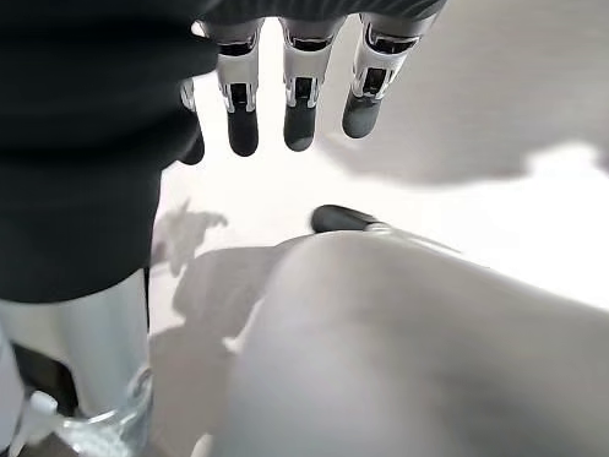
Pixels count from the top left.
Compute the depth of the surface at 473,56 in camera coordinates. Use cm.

It's roughly 66.0 cm from the lens.

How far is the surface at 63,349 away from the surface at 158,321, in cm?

About 74.5 cm, straight-line.

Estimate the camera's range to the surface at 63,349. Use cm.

5.7 cm or so.

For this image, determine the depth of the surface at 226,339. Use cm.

Looks like 70.7 cm.

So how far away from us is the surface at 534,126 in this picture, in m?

It's 0.635 m away.

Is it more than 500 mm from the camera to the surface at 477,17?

Yes.

